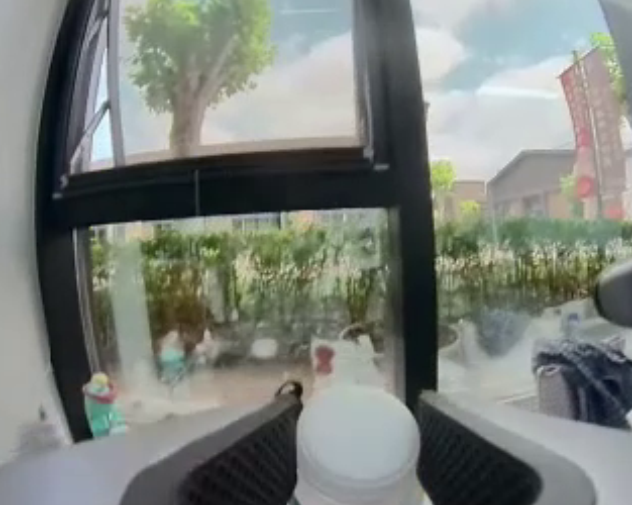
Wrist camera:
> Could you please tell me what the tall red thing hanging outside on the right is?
It looks like a red banner or flag on a pole.
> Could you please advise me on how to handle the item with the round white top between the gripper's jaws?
Keep a steady, gentle grip on its sides and move it slowly, so that it doesn't slip or get crushed.
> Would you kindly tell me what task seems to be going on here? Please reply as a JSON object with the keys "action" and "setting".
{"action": "gripping or picking up an object", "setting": "beside a window"}
> The point at column 253, row 11 nearer to the lens than the spot seen at column 352, row 489? Answer yes or no.
no
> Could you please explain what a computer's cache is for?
A cache keeps frequently used data close at hand so that the computer can get to it faster.
